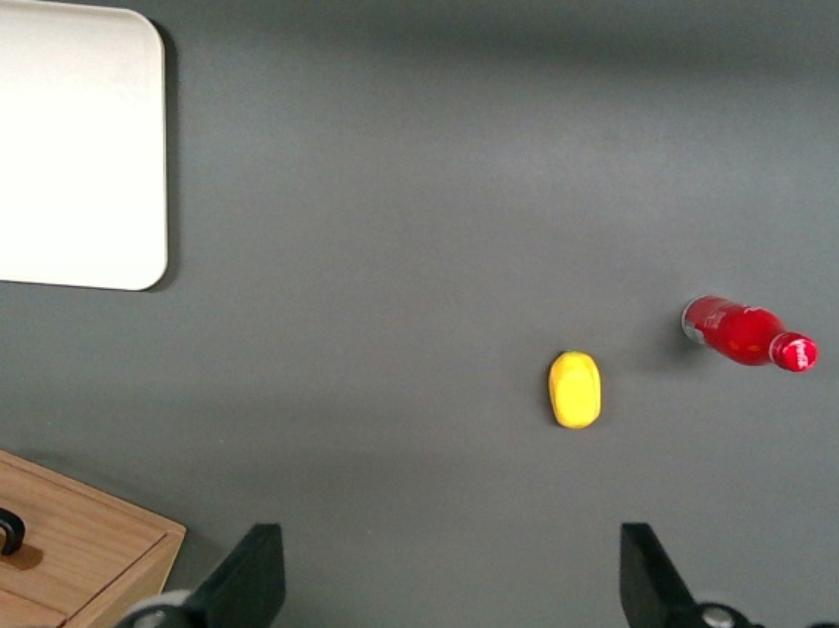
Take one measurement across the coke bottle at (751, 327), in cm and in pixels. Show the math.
True size ≈ 5.0 cm
Edges: (742, 363), (757, 307)
Size in the image = sqrt((757 - 742)^2 + (363 - 307)^2) = 58 px
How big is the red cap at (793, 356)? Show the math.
True size ≈ 2.9 cm
Edges: (793, 332), (793, 371)
Size in the image = 371 - 332 = 39 px
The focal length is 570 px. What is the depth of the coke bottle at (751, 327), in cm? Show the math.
Depth = focal length * true size / size in the image = 570 * 5.0 / 58 = 49.1 cm
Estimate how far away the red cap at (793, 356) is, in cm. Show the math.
Depth = focal length * true size / size in the image = 570 * 2.9 / 39 = 42.4 cm
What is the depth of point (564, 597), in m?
0.65
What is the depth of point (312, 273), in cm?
58.3
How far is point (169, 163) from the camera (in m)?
0.56
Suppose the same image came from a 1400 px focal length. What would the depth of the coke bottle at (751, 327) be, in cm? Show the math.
Depth = focal length * true size / size in the image = 1400 * 5.0 / 58 = 120.7 cm
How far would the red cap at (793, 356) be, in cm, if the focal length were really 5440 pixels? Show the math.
Depth = focal length * true size / size in the image = 5440 * 2.9 / 39 = 404.5 cm
